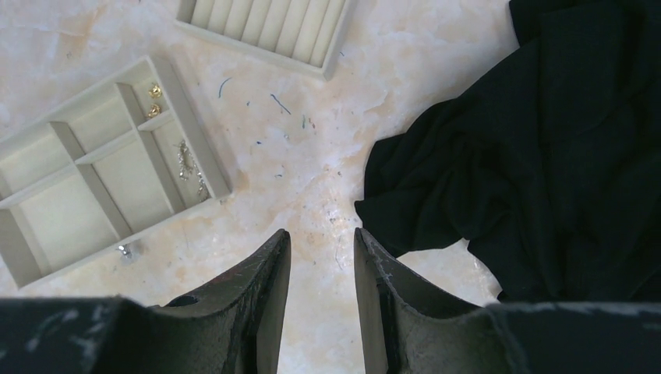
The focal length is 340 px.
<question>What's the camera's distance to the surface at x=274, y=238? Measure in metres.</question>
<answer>0.128 m or so.</answer>
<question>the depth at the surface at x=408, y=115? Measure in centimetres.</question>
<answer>28.0 cm from the camera.</answer>
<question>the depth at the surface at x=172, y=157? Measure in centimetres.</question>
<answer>Around 30.9 cm.</answer>
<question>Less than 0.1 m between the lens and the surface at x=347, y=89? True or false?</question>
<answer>False.</answer>
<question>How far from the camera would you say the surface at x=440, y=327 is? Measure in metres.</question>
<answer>The camera is 0.042 m from the surface at x=440, y=327.</answer>
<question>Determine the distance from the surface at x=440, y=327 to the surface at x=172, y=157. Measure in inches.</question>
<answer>approx 12.4 in</answer>
